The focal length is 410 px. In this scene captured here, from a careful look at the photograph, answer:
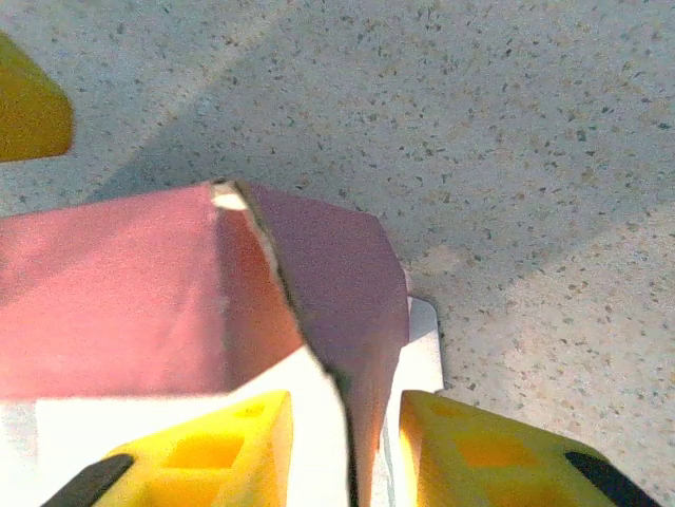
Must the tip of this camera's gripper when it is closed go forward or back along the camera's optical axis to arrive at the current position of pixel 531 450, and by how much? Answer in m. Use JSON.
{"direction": "back", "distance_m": 0.029}

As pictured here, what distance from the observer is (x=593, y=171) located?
0.160 m

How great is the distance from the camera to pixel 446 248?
173mm

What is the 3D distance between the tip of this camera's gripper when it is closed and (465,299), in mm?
95

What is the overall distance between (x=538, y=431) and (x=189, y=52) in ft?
0.697

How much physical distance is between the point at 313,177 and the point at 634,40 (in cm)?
13.6

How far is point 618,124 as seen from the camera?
15.8cm

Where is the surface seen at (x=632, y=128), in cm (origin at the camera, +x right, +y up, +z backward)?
(11.3, 5.0, -15.7)

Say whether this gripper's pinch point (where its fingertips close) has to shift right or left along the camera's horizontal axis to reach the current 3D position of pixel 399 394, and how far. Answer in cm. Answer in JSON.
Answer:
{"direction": "right", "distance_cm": 2.4}

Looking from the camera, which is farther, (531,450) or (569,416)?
(569,416)

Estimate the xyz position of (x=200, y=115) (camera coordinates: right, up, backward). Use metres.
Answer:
(-0.067, 0.068, -0.198)

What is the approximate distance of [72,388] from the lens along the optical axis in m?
0.056

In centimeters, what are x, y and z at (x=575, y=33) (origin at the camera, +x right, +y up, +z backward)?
(9.3, 8.9, -16.1)

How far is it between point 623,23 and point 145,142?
0.215 metres

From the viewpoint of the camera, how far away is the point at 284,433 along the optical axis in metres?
0.083

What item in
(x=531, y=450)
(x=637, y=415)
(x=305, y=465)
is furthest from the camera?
(x=305, y=465)

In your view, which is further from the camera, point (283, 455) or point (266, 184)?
point (266, 184)

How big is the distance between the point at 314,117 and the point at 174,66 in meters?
0.078

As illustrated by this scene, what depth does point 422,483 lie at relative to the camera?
0.072 metres

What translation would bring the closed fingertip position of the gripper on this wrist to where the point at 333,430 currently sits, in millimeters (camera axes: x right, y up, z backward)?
(-4, -42, -90)

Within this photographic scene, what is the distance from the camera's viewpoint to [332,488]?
0.601 feet

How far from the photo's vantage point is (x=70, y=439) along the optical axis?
0.216 metres

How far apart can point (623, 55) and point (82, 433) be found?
0.303 metres

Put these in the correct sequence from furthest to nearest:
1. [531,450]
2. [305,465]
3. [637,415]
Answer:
[305,465] > [637,415] > [531,450]

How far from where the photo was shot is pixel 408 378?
17.5cm

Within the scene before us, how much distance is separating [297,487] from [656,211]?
0.188 metres

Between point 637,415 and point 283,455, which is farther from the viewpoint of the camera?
point 637,415
